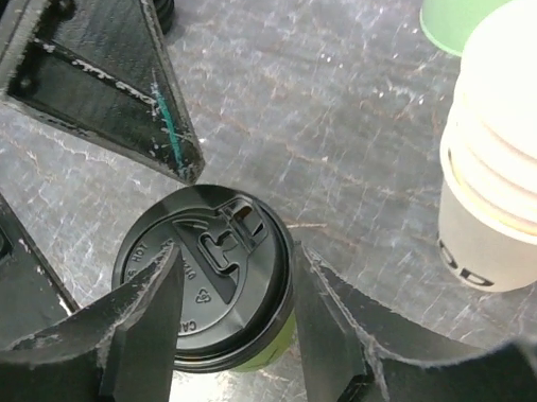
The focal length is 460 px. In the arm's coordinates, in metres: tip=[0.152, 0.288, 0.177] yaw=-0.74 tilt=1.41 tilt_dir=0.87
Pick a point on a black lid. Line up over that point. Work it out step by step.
Black lid: at (214, 239)
Spot straight below the gripper: (265, 302)
Error right in the picture ≈ -0.024 m
Error up in the picture ≈ 0.032 m
Picture right, in the arm's axes = (cos(yaw), sin(yaw)) = (cos(-0.74), sin(-0.74)) = (0.738, -0.674)
Picture up, in the arm's axes = (-sin(yaw), cos(yaw)) = (0.674, 0.738)
Move = error right × picture right + error up × picture up = -0.024 × (0.738, -0.674) + 0.032 × (0.674, 0.738) = (0.004, 0.040) m
New position = tip + move = (0.152, 0.288) + (0.004, 0.040) = (0.156, 0.328) m
Distance to move = √(0.004² + 0.040²) = 0.040 m
Lined up before moving (within 0.02 m)? 0.040 ≥ 0.02, so no
